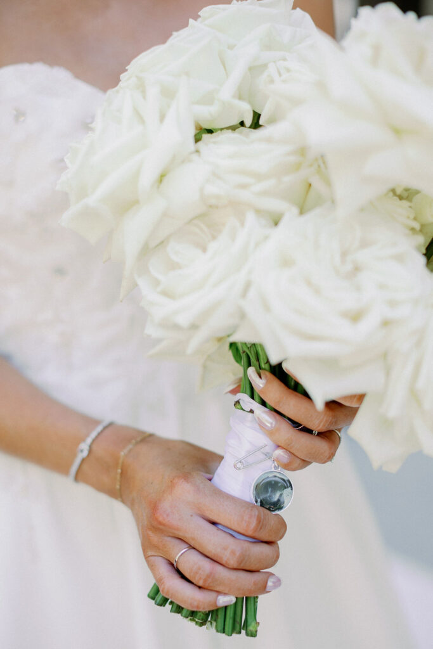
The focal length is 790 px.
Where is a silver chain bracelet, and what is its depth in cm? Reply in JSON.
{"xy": [86, 448], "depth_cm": 62.5}
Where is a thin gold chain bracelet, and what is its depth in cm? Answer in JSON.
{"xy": [121, 462], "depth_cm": 60.2}
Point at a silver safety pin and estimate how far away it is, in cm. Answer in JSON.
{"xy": [241, 462], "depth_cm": 48.9}
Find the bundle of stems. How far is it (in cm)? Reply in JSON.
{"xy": [236, 610], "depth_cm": 50.9}
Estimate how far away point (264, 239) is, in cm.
40.4
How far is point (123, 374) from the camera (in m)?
0.689
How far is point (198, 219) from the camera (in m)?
0.439
